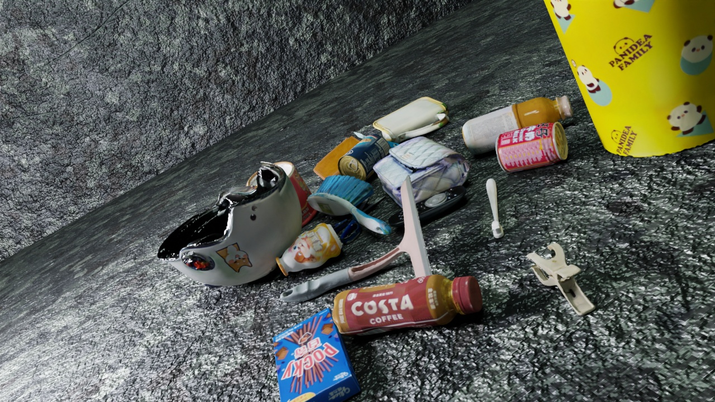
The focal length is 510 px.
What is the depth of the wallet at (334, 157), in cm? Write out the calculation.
Edges: (319, 177), (359, 140)
Real size ≈ 13.3 cm
Size in pixels = √((359 − 319)² + (177 − 140)²) = 54 px
Depth = focal length × real size / size in pixels = 510 × 13.3 / 54 = 125.6 cm
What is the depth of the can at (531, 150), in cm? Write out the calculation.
Edges: (496, 154), (567, 139)
Real size ≈ 11.4 cm
Size in pixels = √((567 − 496)² + (154 − 139)²) = 73 px
Depth = focal length × real size / size in pixels = 510 × 11.4 / 73 = 79.6 cm
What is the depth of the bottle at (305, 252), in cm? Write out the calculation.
Edges: (279, 267), (338, 235)
Real size ≈ 11.2 cm
Size in pixels = √((338 − 279)² + (267 − 235)²) = 67 px
Depth = focal length × real size / size in pixels = 510 × 11.2 / 67 = 85.3 cm
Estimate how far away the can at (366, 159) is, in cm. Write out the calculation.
Edges: (379, 135), (347, 175)
Real size ≈ 11.5 cm
Size in pixels = √((379 − 347)² + (175 − 135)²) = 51 px
Depth = focal length × real size / size in pixels = 510 × 11.5 / 51 = 115.0 cm
